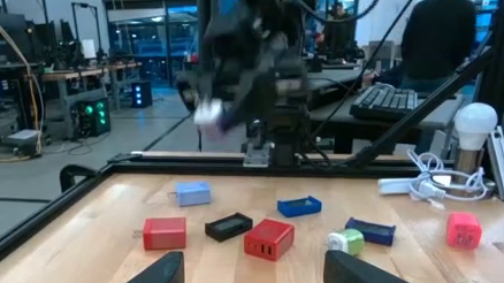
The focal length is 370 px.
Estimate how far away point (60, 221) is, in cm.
58.5
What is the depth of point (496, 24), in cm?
61.6
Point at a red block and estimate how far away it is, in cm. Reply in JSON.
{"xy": [269, 238], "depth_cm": 46.2}
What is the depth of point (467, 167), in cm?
64.1
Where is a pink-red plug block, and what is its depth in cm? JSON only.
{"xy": [464, 227], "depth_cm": 47.0}
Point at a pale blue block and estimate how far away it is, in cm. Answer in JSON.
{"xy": [193, 190], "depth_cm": 63.1}
